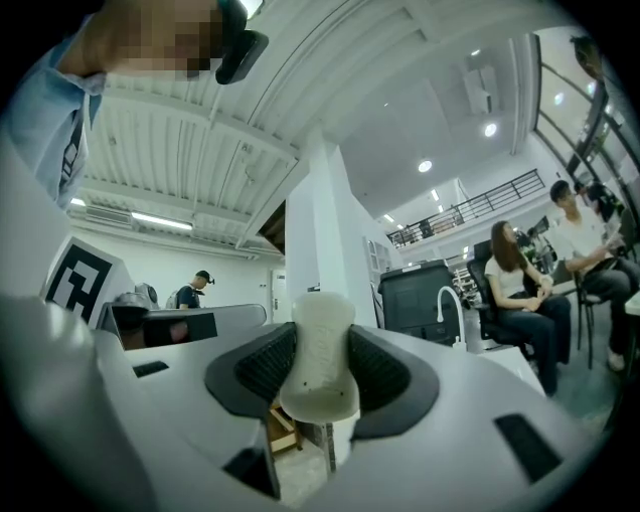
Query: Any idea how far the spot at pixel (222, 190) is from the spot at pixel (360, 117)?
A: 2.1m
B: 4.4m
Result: A: 2.1m
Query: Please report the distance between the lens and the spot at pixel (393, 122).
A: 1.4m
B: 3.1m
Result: B: 3.1m
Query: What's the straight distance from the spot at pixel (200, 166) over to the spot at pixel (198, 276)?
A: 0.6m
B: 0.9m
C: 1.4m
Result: C: 1.4m
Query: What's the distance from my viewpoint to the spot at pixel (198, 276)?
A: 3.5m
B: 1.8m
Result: B: 1.8m
